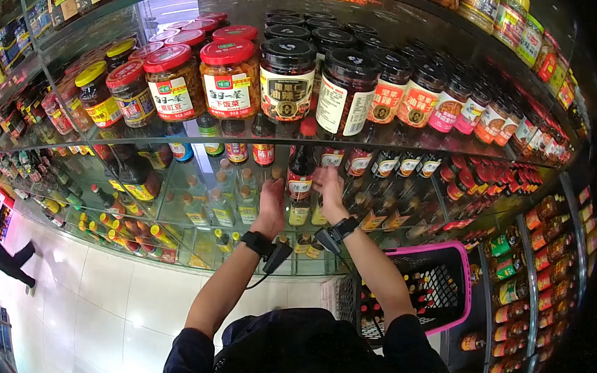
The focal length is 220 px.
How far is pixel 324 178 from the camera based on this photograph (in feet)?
1.765

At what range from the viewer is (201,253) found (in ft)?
3.610

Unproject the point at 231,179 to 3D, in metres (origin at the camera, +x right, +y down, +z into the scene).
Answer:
(-0.227, -0.024, 0.723)

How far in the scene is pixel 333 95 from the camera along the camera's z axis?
0.734 ft

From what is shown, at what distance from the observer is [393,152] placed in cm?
54.7

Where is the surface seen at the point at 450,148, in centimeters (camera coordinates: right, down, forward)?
(45.7, -9.9, 52.8)

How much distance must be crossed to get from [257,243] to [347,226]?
0.610 ft

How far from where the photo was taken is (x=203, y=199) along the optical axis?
71.3 centimetres

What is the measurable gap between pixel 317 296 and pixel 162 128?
1348 millimetres

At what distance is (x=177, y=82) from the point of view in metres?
0.211

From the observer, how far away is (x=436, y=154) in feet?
1.821

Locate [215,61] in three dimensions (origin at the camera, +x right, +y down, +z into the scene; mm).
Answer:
(-90, -138, 202)

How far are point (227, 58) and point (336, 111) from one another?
5.49 inches

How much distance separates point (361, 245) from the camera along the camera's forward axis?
0.422 m

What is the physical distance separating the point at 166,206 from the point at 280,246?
0.694 metres

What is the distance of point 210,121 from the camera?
51.6cm
